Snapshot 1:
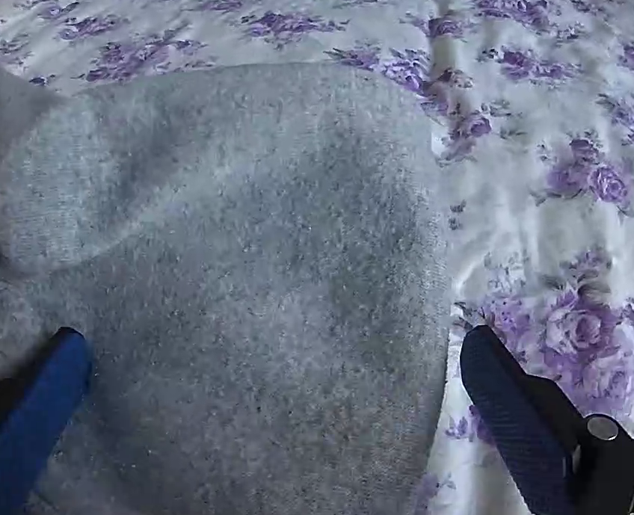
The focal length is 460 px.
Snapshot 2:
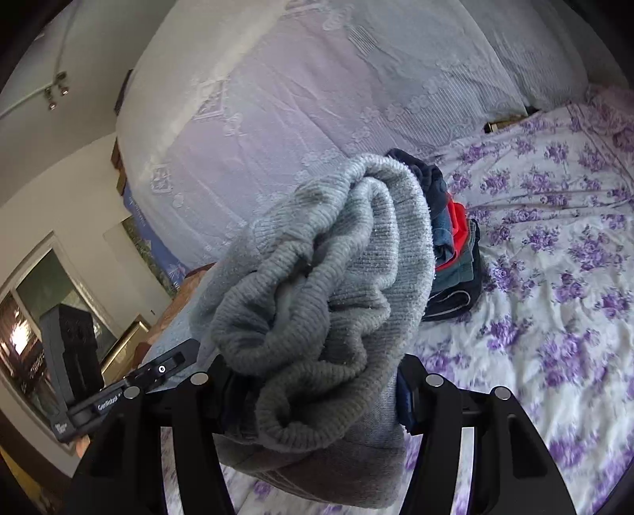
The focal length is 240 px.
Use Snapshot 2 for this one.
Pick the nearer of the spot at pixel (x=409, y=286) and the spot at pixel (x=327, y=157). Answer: the spot at pixel (x=409, y=286)
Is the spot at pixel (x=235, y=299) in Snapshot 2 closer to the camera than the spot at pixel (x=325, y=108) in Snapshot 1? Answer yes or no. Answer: yes
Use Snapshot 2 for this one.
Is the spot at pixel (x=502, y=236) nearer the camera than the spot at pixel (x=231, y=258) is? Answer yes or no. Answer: no
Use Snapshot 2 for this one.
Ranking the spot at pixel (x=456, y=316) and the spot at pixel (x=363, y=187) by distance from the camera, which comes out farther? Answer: the spot at pixel (x=456, y=316)
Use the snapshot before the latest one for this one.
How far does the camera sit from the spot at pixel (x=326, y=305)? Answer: approx. 105 mm
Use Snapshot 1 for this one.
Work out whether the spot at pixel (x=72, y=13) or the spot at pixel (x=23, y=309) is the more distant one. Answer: the spot at pixel (x=72, y=13)
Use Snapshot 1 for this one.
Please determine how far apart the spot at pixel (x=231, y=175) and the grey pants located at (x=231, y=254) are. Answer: approx. 19 mm
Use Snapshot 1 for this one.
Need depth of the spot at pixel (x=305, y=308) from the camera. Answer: approx. 104 mm
